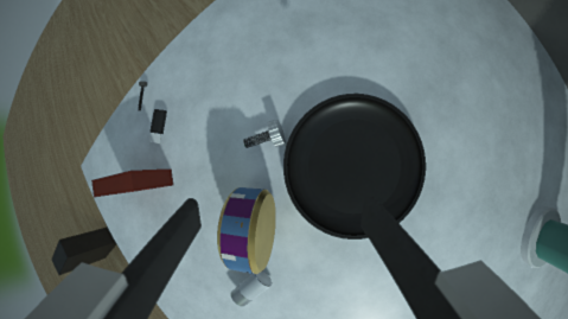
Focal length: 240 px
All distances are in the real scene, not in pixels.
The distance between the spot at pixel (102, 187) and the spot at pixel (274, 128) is 0.22 m.
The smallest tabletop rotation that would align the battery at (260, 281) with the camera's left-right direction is 47 degrees.
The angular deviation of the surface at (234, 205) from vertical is 43 degrees.
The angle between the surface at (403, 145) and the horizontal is 21 degrees.
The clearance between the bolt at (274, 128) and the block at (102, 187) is 0.12 m.
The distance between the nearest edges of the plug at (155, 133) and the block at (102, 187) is 0.04 m.
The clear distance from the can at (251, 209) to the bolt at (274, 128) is 0.04 m.
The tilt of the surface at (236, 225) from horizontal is 21 degrees.
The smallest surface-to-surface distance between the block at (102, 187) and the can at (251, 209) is 0.11 m.
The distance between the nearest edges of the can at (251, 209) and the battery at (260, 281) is 0.02 m.
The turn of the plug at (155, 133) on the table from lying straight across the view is 80 degrees.
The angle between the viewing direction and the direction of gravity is 11 degrees.
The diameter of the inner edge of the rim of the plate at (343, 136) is 0.14 m.
